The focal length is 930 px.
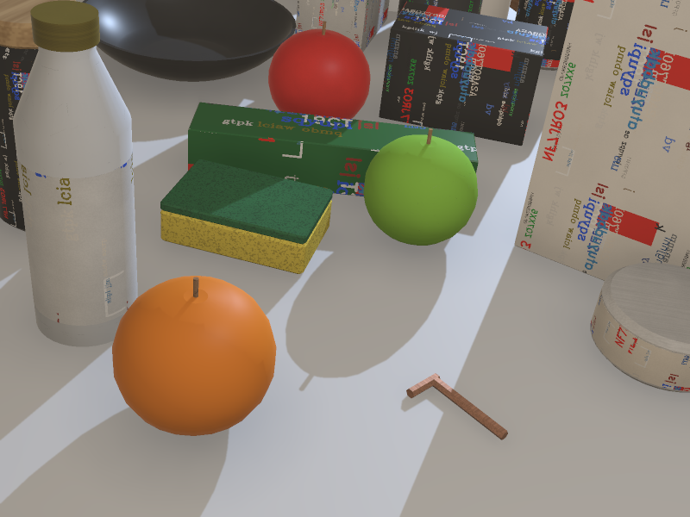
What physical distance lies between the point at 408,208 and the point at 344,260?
55mm

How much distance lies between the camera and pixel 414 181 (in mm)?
572

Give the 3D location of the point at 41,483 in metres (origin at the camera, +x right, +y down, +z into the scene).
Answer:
(-0.139, 0.103, 0.424)

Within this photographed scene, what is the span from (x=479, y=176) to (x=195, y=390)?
1.164 ft

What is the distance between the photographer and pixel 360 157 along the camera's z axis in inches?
25.27

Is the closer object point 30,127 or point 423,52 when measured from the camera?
point 30,127

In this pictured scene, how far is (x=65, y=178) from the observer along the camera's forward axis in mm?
442

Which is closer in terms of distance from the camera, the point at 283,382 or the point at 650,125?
the point at 283,382

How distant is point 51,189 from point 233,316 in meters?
0.109

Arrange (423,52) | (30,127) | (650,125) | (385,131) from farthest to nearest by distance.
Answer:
(423,52)
(385,131)
(650,125)
(30,127)

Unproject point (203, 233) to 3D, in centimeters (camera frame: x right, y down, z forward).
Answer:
(-8.8, -1.5, 57.7)

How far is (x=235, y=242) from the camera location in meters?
0.574

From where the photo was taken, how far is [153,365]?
41.5cm

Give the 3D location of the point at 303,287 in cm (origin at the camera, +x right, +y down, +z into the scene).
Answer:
(-2.6, 1.8, 56.6)

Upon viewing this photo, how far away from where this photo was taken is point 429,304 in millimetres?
564

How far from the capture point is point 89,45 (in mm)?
424

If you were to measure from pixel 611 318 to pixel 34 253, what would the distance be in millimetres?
316

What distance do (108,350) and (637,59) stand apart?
0.338 m

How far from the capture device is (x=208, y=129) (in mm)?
638

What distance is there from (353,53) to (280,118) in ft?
0.282

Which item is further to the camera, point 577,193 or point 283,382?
point 577,193

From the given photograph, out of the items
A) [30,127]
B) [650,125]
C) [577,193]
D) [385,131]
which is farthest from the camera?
[385,131]

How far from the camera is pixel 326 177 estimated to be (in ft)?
2.140
